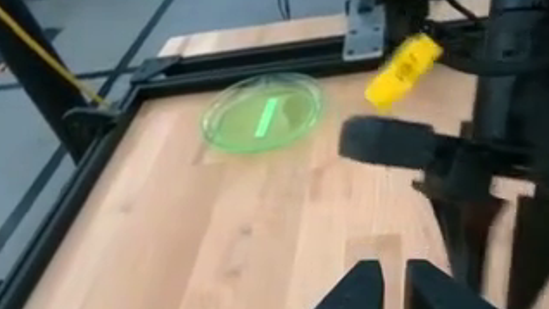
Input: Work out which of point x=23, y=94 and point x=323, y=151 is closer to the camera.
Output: Point x=323, y=151
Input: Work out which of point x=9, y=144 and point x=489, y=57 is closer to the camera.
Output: Point x=489, y=57
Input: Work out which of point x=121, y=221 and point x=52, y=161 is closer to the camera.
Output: Point x=121, y=221
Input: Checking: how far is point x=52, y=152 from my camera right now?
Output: 2.46 metres
